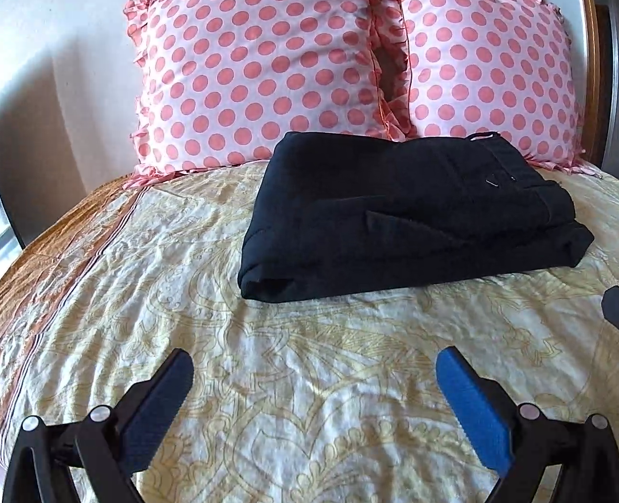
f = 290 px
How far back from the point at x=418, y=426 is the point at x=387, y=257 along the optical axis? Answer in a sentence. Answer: The point at x=387, y=257 is 2.5in farther back.
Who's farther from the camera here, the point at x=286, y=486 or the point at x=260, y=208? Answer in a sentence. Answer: The point at x=260, y=208 is deeper.
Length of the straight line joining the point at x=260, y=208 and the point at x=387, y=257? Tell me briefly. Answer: Roughly 3.8in in a straight line.
